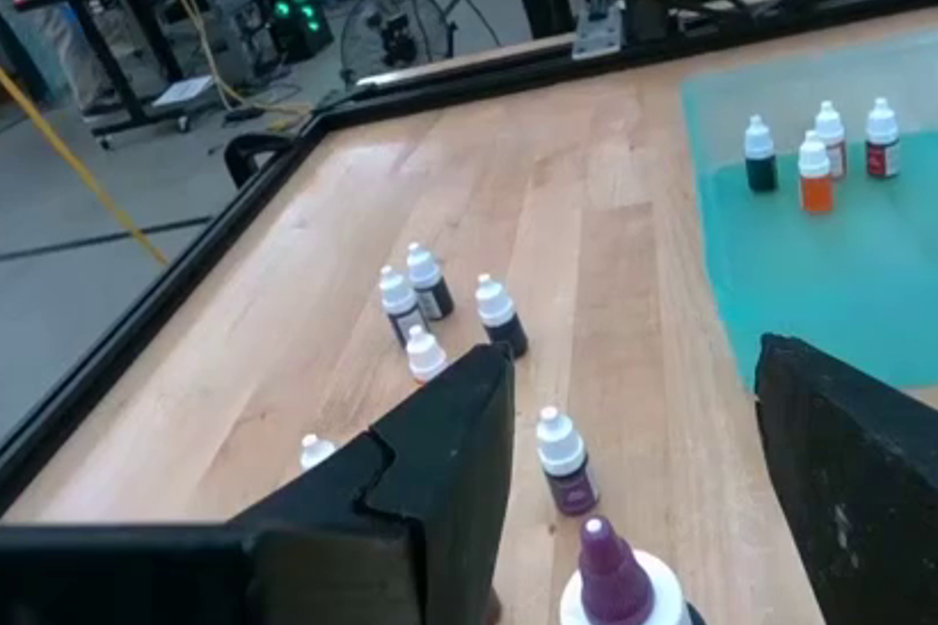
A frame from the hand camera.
In this wrist-cam shot, is the tray bottles @ x=820, y=154 on the left or the right side of the fingers?
A) right
B) left
A)
Follow the gripper's pointing line: does it get within 3 centimeters of the purple-topped bottle @ x=609, y=575?
A) Yes
B) No
B)
Along the direction of approach, how far does the tray bottles @ x=820, y=154 lie ahead of the tips?
A) 54.9 centimeters
B) 31.5 centimeters
B)
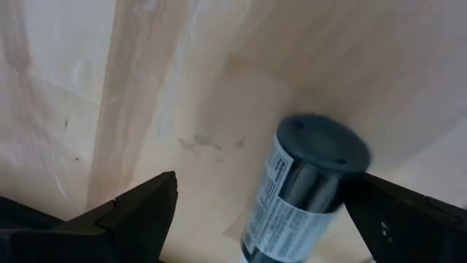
In this wrist-cam shot, is the dark bottle @ x=303, y=185 on the left or the right side of the fingers?
A) right
B) left
A)
